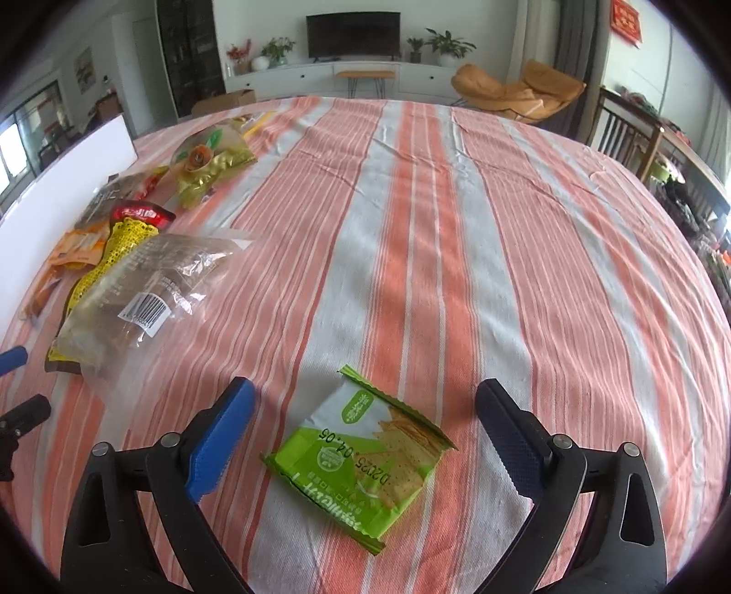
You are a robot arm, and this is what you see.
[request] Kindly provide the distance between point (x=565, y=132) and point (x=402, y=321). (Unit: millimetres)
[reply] Approx. 2450 millimeters
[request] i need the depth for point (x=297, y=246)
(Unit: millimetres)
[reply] Approx. 166 millimeters
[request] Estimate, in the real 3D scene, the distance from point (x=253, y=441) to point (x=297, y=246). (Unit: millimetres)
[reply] Approx. 112 millimeters
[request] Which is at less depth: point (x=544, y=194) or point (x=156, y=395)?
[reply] Point (x=156, y=395)
